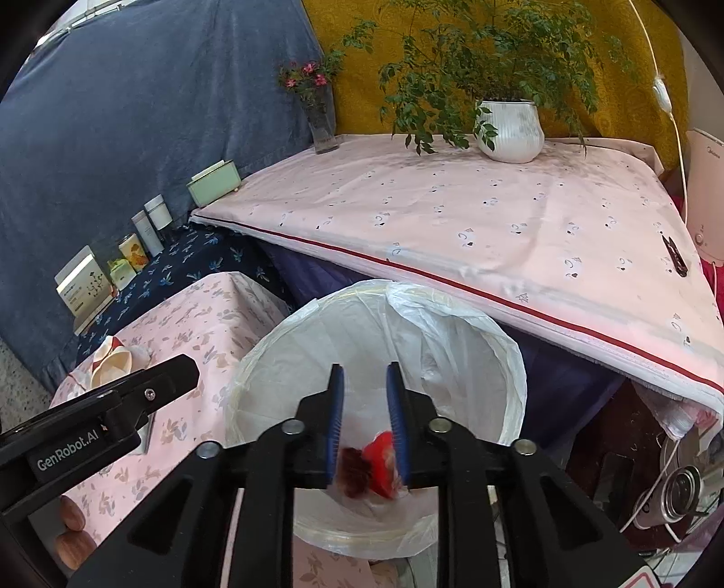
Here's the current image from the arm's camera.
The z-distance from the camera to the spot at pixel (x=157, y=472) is 8 inches.
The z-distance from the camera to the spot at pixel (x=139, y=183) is 29 inches.
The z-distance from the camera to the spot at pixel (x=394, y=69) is 16 inches.
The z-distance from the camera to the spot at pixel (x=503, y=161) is 19 inches.
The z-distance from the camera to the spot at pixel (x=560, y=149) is 20 inches.
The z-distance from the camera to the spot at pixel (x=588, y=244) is 10 inches.
